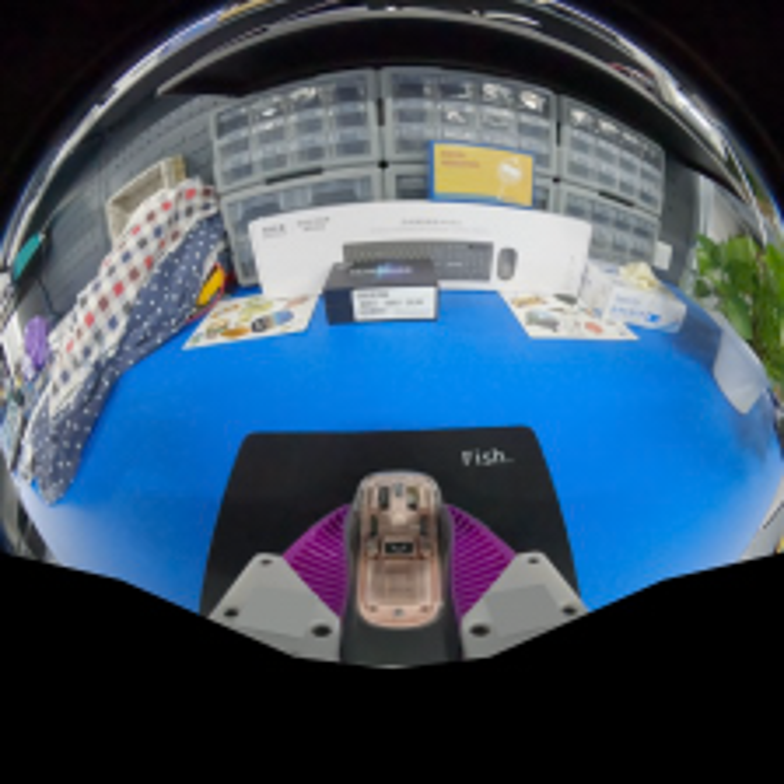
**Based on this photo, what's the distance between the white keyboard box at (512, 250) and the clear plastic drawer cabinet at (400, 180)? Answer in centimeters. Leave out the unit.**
20.5

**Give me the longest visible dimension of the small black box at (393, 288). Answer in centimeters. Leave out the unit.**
13.7

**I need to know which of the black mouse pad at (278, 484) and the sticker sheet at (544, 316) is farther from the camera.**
sticker sheet

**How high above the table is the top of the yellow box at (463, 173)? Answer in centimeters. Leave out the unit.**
22.5

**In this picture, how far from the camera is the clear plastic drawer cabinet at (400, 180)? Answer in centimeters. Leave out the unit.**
39.4

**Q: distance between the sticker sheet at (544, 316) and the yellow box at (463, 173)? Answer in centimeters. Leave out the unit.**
23.6

